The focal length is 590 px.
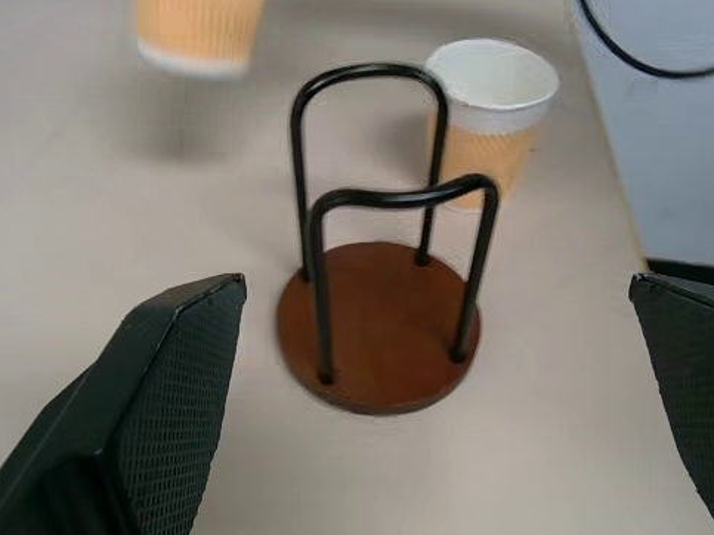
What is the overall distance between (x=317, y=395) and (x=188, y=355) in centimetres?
20.8

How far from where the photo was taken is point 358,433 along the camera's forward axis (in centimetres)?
26.9

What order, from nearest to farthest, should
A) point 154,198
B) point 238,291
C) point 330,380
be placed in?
point 238,291 < point 330,380 < point 154,198

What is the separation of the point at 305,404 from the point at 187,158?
19.8cm

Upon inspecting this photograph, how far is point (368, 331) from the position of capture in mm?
294

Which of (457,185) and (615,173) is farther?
(615,173)

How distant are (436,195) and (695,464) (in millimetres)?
120

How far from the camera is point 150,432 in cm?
6.8

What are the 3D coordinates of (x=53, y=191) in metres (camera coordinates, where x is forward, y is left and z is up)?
(0.373, 0.193, 0.049)

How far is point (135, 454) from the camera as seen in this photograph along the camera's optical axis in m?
0.07

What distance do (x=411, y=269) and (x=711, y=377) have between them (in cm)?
24.5

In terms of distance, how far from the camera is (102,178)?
38.0 cm

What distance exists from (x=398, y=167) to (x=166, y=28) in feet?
0.55

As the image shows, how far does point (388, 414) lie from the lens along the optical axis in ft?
0.90

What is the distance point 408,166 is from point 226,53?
14.3cm

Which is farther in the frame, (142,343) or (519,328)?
(519,328)

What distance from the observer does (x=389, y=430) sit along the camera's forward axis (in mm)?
269

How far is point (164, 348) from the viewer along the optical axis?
0.07 meters

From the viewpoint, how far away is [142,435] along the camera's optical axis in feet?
0.22

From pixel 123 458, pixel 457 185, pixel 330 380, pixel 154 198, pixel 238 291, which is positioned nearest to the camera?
pixel 123 458

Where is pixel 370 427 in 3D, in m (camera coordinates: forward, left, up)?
(0.271, -0.006, -0.074)

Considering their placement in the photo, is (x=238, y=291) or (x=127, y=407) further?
(x=238, y=291)

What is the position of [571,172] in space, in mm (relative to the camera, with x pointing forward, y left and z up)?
(385, -144, 64)
